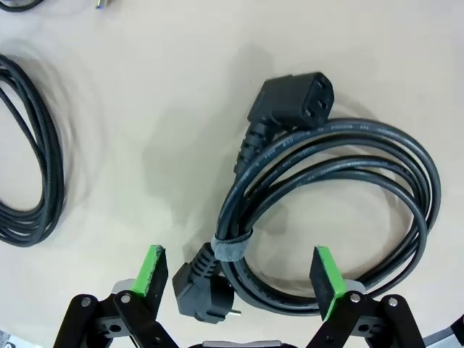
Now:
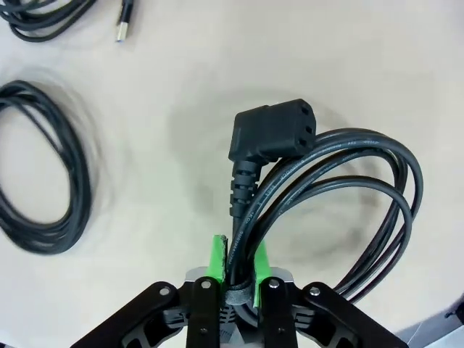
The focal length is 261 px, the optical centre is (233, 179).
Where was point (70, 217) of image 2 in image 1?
[43, 205]
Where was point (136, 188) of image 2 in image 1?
[113, 176]
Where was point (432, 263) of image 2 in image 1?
[439, 277]
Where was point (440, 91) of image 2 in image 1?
out of view
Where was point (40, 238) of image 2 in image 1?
[15, 226]
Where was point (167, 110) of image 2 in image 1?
[150, 87]
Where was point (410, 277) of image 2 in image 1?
[415, 291]
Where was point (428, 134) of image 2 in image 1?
[451, 136]
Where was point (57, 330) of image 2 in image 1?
[38, 320]
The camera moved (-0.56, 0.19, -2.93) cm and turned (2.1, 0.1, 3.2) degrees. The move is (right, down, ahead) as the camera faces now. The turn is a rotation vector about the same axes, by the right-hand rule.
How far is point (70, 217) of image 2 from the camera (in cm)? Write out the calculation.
Match in image 1: (43, 205)
Lens distortion: too large to triangulate
Estimated depth ~ 18.6 cm
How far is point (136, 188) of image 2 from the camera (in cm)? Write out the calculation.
Match in image 1: (113, 176)
Lens distortion: too large to triangulate
Estimated depth ~ 18.5 cm
